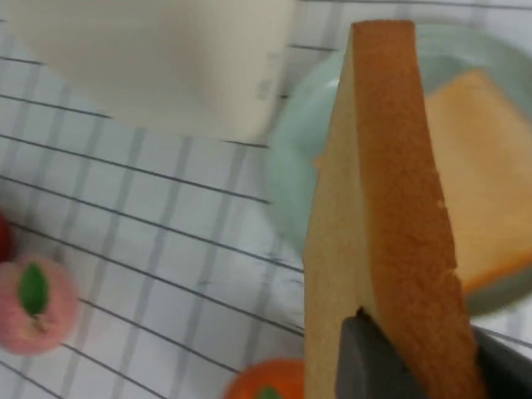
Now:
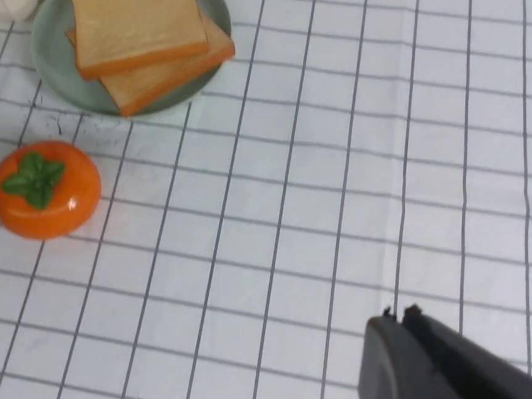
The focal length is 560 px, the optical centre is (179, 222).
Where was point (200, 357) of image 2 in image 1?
out of view
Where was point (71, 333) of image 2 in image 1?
out of view
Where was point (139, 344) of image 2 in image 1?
out of view
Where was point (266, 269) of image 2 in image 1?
out of view
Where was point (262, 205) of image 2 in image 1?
out of view
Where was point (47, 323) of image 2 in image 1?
out of view
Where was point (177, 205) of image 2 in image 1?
out of view
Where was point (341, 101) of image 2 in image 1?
out of view
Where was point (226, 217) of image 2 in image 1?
out of view
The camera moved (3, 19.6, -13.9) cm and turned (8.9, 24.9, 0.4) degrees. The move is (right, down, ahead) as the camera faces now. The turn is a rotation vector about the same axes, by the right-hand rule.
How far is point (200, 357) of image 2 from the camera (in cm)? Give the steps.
Match in image 1: out of view, so can't triangulate
Depth by eye ≈ 42.9 cm
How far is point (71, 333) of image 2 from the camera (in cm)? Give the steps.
Match in image 1: out of view, so can't triangulate
Depth by eye ≈ 44.5 cm
